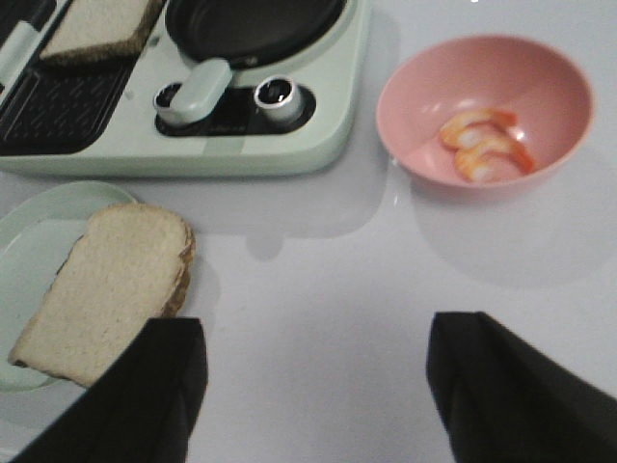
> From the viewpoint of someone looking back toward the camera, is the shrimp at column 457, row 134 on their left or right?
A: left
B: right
A
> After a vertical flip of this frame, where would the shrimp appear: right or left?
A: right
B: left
A
